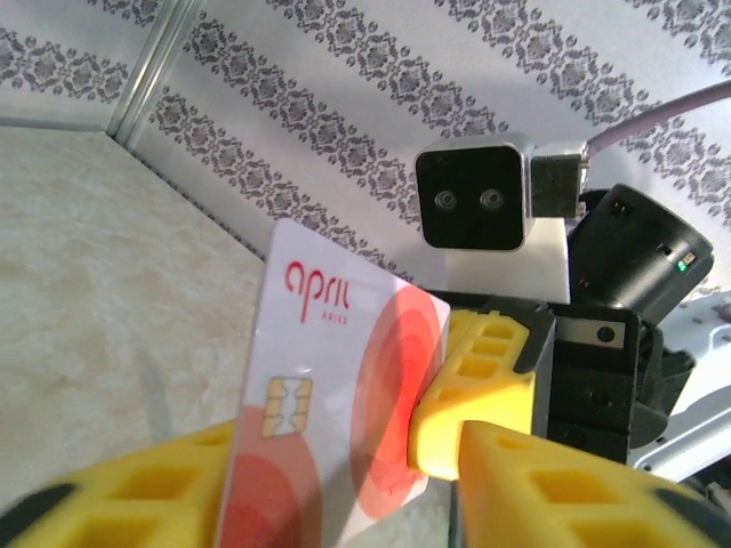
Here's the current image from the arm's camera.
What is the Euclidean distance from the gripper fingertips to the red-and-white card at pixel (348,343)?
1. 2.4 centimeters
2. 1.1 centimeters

1

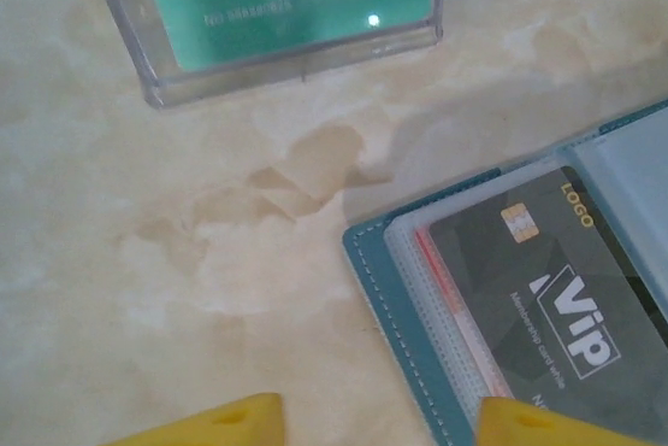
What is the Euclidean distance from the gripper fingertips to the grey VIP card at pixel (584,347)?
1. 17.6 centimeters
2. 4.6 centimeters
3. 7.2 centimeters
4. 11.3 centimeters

3

